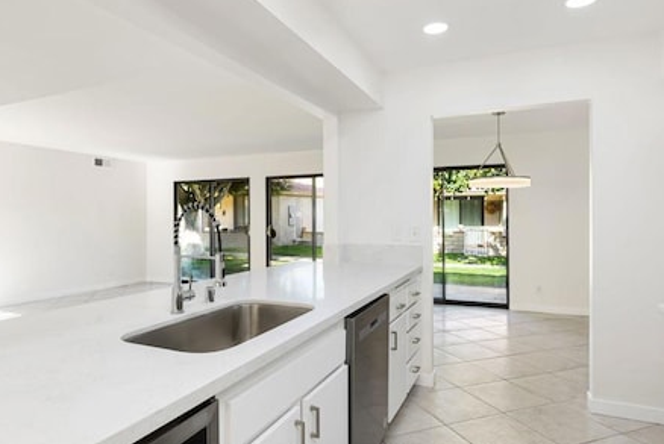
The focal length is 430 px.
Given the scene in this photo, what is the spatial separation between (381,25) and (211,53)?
1058mm

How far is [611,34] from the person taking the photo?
2.79 metres

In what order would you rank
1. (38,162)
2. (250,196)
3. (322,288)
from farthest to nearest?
(250,196), (38,162), (322,288)

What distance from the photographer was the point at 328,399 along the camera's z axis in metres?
1.60

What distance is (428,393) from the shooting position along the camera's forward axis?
3213mm

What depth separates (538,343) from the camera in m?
4.56

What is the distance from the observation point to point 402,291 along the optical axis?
274 centimetres

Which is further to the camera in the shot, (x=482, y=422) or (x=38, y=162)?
(x=38, y=162)

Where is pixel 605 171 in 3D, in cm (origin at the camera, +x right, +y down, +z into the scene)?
(174, -32, 285)

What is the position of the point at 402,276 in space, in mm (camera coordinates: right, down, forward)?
(431, 340, 2716)

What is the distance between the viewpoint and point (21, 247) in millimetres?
6221

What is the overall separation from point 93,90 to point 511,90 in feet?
11.1

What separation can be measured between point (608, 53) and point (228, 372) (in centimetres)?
308

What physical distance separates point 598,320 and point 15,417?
3.13 metres

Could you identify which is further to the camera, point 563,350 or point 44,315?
point 563,350

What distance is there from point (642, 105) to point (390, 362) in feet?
7.33

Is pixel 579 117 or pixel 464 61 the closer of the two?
pixel 464 61

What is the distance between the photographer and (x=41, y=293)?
6486 mm

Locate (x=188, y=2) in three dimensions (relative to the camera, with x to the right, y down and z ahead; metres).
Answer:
(-0.58, -0.89, 1.72)

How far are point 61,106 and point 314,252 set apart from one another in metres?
4.53

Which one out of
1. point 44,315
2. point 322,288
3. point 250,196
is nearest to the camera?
point 44,315

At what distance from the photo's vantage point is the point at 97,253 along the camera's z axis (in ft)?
24.4

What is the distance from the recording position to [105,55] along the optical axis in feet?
9.00
